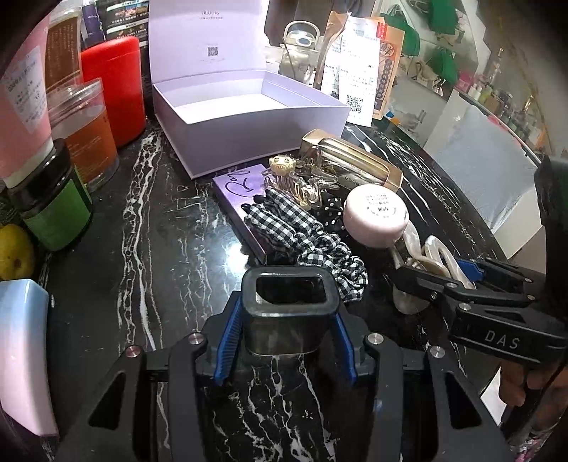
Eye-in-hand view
From the camera's point of view, is the spot at (x=208, y=102) or the spot at (x=236, y=143) farther away? Reply in plain English. Of the spot at (x=236, y=143) and the spot at (x=208, y=102), the more distant from the viewpoint is the spot at (x=208, y=102).
Give me the direct distance from the spot at (x=236, y=143) to the spot at (x=322, y=416). Report lengths in millimeters. Reply in plain English. As the crow flies, the spot at (x=236, y=143) to the spot at (x=322, y=416) is 232 mm.
Tell me the distance from the viewpoint to the spot at (x=322, y=416). Report lengths in millimeters. Reply in plain English. The estimated depth of the spot at (x=322, y=416) from the camera is 97 mm.
What's the depth to the spot at (x=283, y=66)? Report lengths in millimeters. Reply in plain English. The spot at (x=283, y=66) has a depth from the camera of 392 mm.
